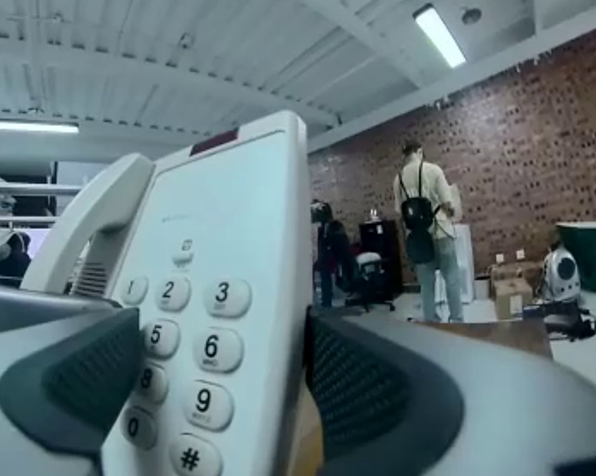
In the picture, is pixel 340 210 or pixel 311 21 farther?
pixel 340 210

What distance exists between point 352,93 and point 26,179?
5.871 meters

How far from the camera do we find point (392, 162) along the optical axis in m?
3.491

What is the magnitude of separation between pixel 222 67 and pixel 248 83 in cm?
45.5

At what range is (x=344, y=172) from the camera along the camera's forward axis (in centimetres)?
400.9

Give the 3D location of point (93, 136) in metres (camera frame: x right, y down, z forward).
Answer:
(-2.825, -1.352, 2.686)

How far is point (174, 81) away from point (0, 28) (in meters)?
1.735

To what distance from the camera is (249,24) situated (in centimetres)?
175.9

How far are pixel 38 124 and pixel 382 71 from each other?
4.231 meters

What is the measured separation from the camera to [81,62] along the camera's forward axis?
1.389m

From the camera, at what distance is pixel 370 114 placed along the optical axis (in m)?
3.549

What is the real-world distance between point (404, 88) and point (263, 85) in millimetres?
2048

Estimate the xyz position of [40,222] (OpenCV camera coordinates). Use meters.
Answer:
(-2.949, -0.028, 2.090)

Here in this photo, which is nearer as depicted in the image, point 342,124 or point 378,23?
point 378,23

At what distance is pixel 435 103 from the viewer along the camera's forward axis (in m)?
2.968

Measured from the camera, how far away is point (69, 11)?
93.3 cm

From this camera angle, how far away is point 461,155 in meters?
2.909

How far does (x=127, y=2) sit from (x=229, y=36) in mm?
956

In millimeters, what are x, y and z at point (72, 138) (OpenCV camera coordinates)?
(-3133, -1317, 2563)

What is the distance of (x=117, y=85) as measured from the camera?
2014mm
